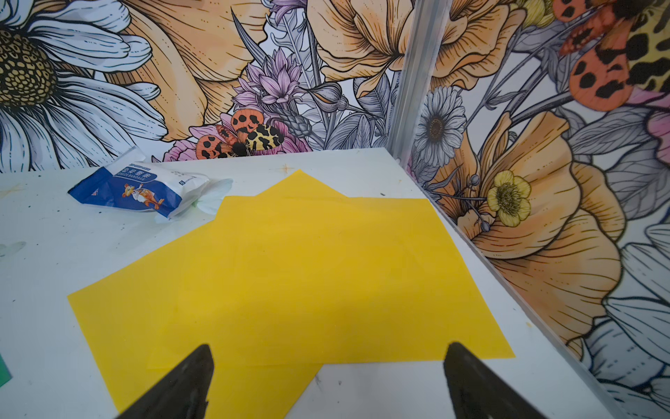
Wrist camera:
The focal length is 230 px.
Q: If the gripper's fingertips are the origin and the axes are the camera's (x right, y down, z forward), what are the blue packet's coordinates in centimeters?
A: (-24.3, -8.9, 18.9)
